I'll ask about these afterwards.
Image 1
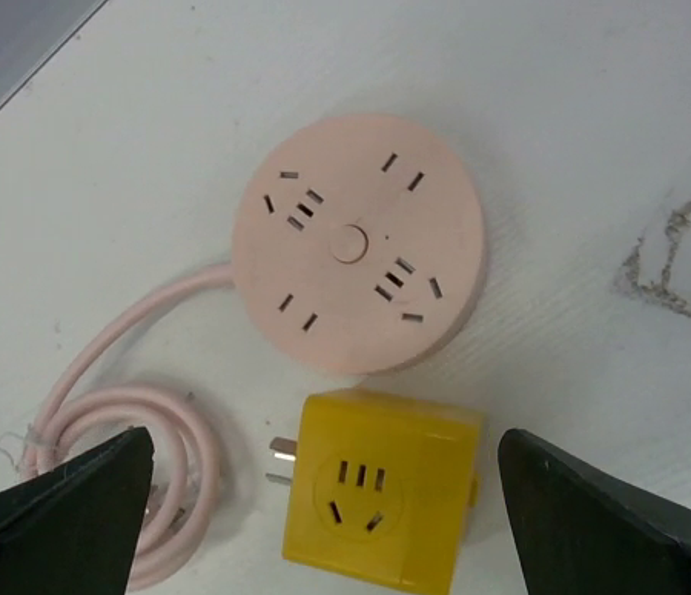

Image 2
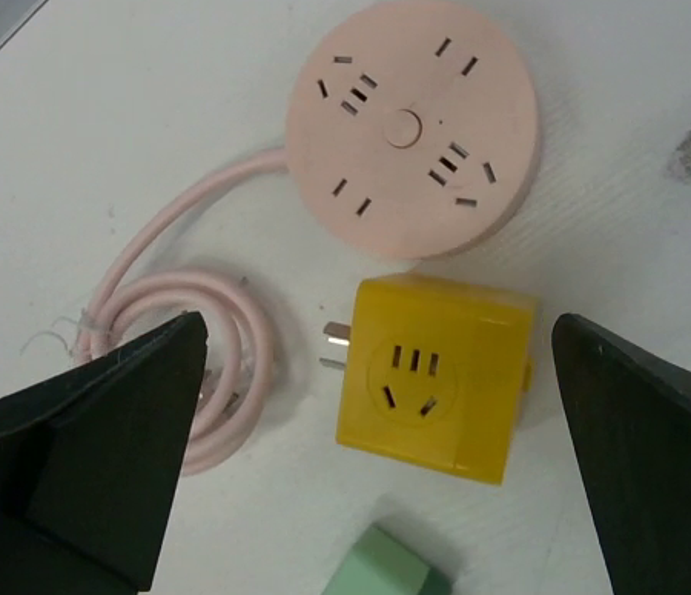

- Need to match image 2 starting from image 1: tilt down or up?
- Down.
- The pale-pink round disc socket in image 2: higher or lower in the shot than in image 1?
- Higher.
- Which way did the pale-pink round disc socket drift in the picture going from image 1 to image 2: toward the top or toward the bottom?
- Toward the top.
